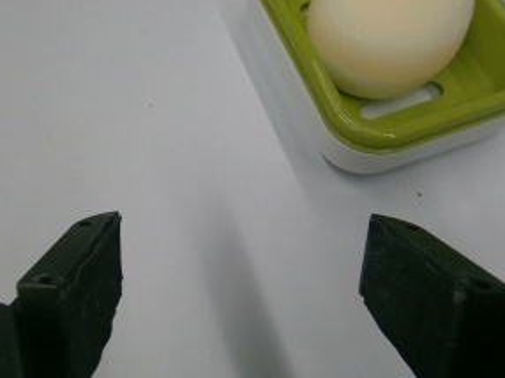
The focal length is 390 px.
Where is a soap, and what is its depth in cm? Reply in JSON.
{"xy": [387, 37], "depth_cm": 15.0}
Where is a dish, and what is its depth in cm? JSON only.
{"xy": [396, 129], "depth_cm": 14.6}
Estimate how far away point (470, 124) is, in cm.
15.0
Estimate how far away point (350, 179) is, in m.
0.18
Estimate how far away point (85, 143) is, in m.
0.20
